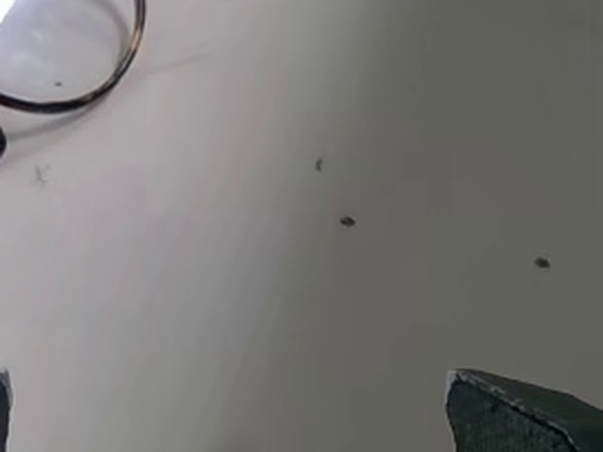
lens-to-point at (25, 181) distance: 16.8 cm.
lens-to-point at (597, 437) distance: 8.1 cm.
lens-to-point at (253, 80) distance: 18.7 cm.
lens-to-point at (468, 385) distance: 10.6 cm.
